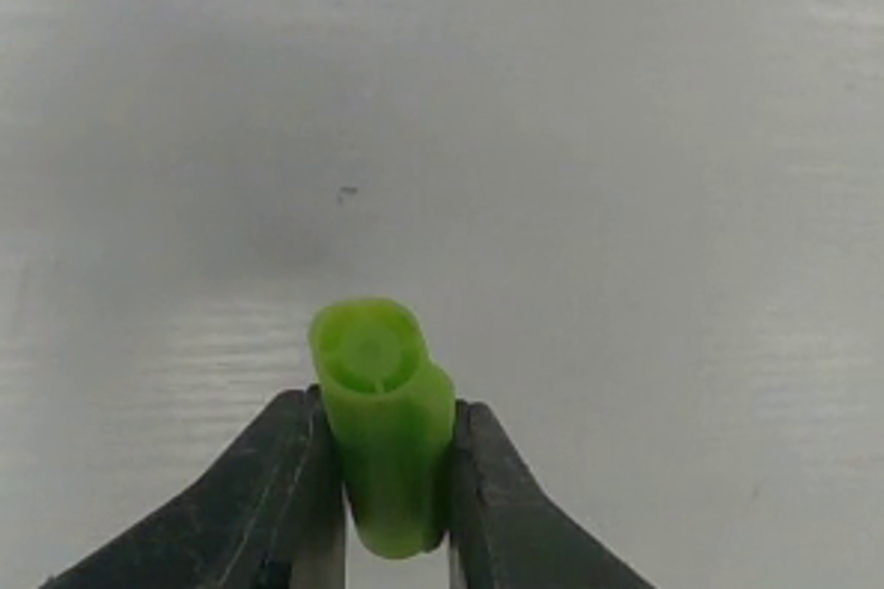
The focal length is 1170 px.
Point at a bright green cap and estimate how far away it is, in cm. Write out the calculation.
Location: (382, 388)
Edges: (338, 438), (454, 409)
Span in pixels = sqrt((454 - 338)^2 + (438 - 409)^2) = 120 px
Actual span: about 1.3 cm
Depth = focal length * actual span / span in pixels = 1170 * 1.3 / 120 = 12.7 cm
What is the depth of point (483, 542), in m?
0.10
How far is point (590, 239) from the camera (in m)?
0.20
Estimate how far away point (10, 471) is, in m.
0.19
